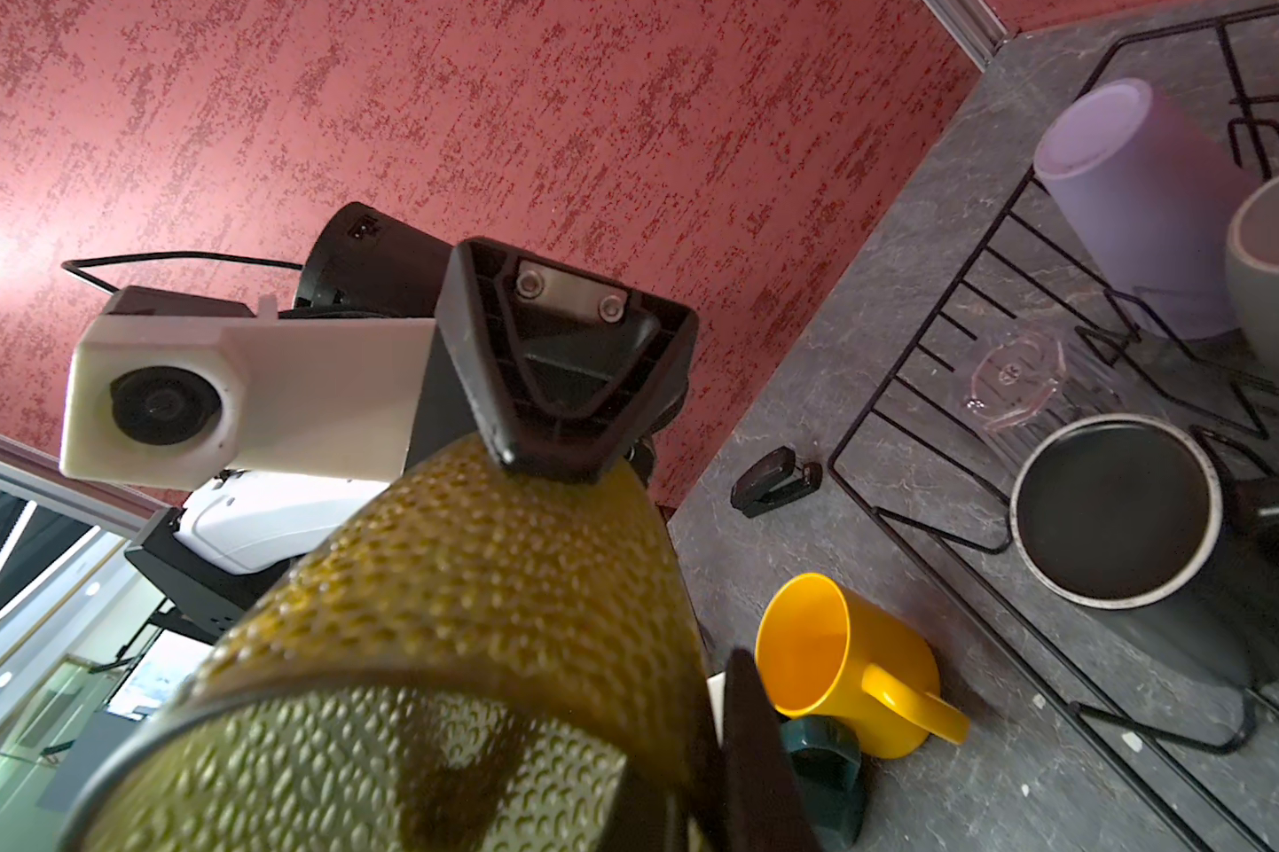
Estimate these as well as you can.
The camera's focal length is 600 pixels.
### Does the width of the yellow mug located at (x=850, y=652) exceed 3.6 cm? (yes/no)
Yes

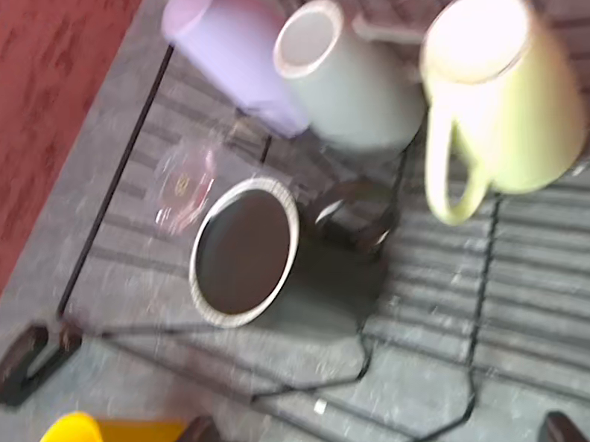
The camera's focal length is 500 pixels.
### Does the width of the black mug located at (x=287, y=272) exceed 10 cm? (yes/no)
No

